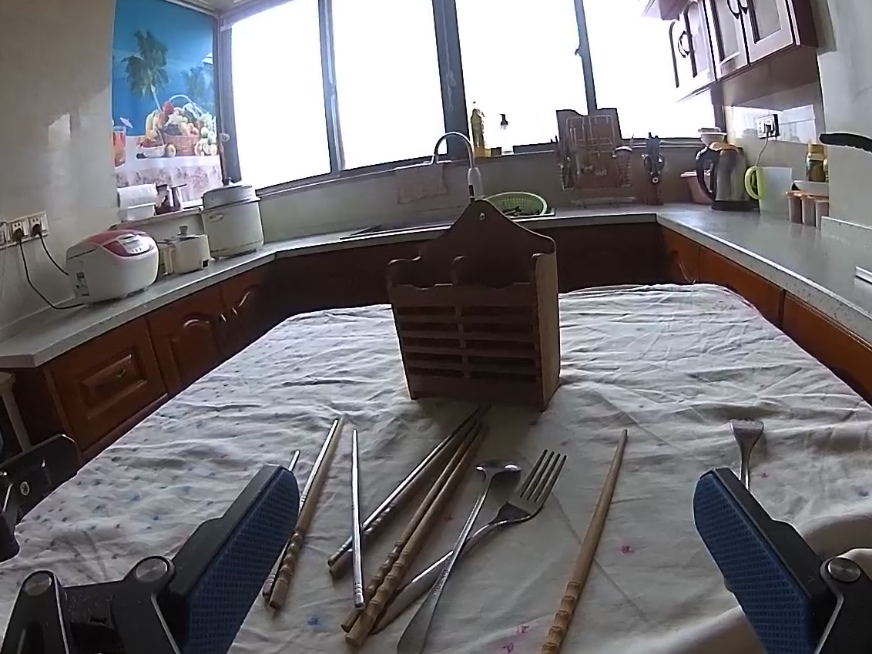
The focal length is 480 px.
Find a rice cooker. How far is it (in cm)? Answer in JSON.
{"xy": [233, 207], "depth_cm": 171.7}
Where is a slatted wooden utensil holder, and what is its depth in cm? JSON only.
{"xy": [477, 319], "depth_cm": 41.8}
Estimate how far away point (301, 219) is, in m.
2.250
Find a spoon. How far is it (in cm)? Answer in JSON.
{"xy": [413, 638], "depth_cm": 19.9}
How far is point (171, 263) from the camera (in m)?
1.429
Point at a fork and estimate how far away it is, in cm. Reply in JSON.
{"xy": [532, 493], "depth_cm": 30.5}
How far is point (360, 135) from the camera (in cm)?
227.1
